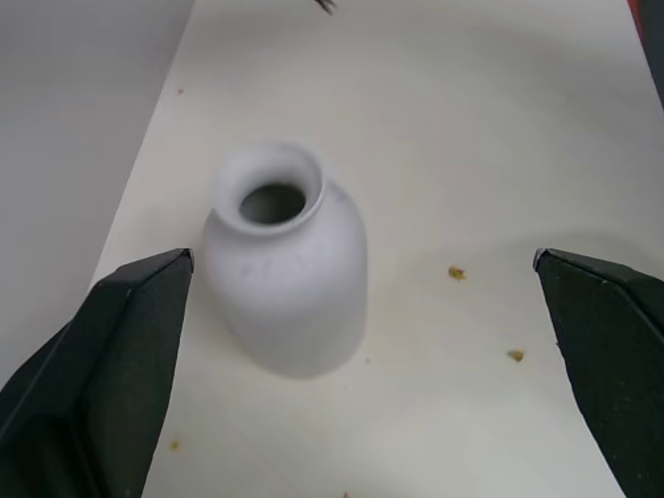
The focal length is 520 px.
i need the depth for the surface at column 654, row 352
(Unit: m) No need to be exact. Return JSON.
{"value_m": 0.07}

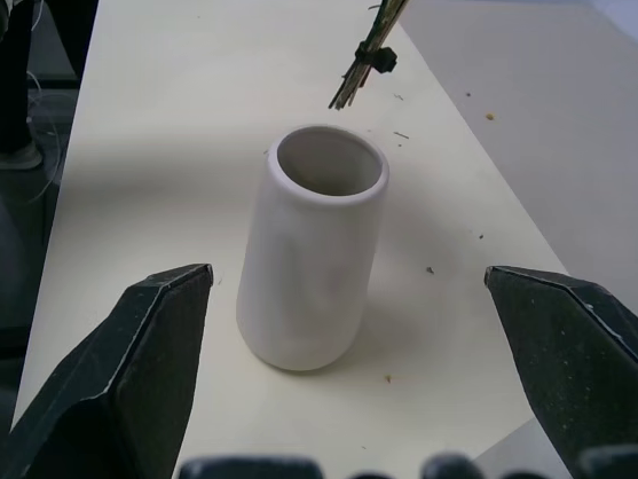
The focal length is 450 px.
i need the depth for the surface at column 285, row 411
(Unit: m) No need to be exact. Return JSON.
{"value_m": 0.26}

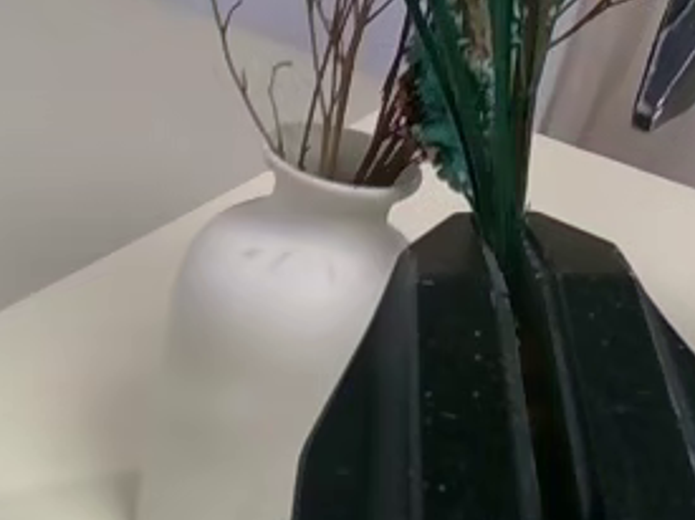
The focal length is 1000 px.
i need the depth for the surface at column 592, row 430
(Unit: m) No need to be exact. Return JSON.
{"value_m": 0.07}

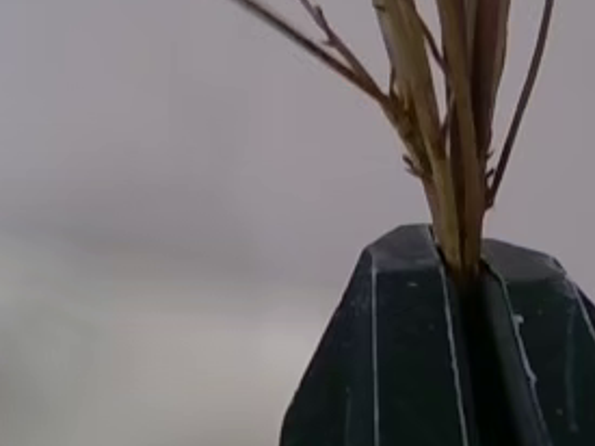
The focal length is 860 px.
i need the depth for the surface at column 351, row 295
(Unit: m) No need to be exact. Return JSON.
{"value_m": 0.08}

